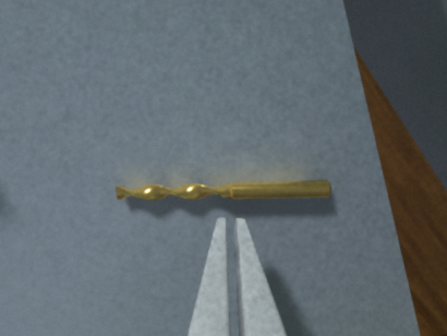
Robot, how far are your fingertips from the drill bit @ (232, 190)?
1.3 centimetres

